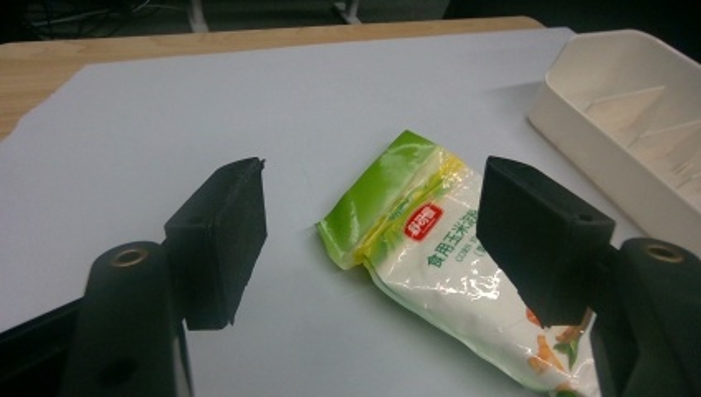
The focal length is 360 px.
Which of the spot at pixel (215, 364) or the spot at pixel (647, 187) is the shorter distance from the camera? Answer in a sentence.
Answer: The spot at pixel (215, 364) is closer.
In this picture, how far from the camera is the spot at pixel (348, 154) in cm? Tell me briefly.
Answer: Maybe 31.5 cm.
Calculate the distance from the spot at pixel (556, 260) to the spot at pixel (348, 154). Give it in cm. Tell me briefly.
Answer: Looks like 24.7 cm.
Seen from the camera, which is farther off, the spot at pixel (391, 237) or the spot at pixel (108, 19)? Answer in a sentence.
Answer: The spot at pixel (108, 19) is further.
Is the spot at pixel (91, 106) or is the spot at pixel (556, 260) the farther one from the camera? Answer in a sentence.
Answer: The spot at pixel (91, 106) is the more distant one.
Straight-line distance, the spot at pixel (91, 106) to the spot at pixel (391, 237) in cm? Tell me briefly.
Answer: 26.4 cm or so.
